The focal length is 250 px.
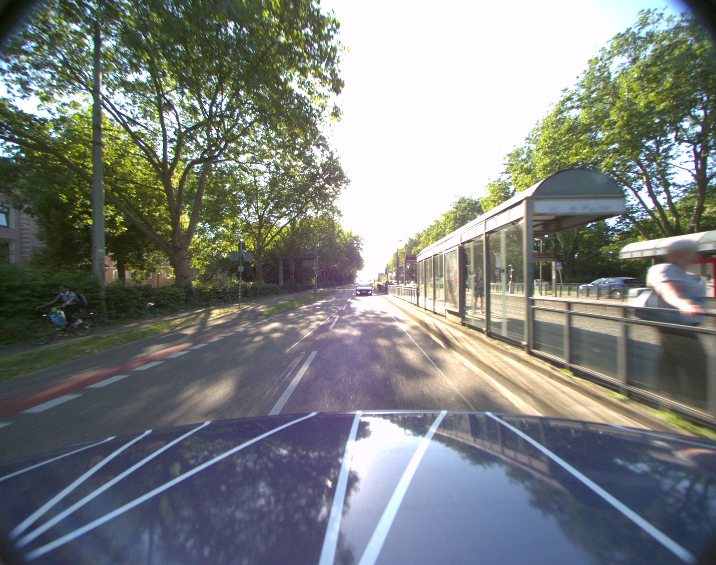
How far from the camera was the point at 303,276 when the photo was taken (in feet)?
126

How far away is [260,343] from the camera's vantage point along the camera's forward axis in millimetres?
7253

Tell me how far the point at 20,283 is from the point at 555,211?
13.0m

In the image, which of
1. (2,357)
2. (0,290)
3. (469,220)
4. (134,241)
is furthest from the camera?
(469,220)

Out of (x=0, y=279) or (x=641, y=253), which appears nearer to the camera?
(x=0, y=279)

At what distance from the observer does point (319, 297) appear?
82.3 feet

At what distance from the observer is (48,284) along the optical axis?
7928mm

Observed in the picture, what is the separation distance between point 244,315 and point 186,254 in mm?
5345

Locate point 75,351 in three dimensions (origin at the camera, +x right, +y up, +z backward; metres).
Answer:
(-7.23, -1.68, -6.41)

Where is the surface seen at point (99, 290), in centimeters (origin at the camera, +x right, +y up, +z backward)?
(-933, -17, -902)

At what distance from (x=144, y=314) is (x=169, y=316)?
1222mm

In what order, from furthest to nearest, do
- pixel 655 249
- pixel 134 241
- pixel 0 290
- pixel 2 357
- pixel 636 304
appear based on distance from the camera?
pixel 134 241
pixel 655 249
pixel 0 290
pixel 2 357
pixel 636 304

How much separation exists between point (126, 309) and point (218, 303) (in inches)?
247

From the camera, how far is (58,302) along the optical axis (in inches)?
279

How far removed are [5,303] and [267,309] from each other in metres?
9.47

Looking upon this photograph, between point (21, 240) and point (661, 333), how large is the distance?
44.3 meters

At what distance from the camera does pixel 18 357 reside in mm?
5955

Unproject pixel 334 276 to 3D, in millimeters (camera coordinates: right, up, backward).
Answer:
(-7782, 2970, -79987)

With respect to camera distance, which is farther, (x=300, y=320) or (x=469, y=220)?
(x=469, y=220)

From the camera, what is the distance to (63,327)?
22.0 ft

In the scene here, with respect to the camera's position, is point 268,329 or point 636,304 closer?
point 636,304

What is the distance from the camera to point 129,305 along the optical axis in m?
10.1

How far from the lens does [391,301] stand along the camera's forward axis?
58.1ft
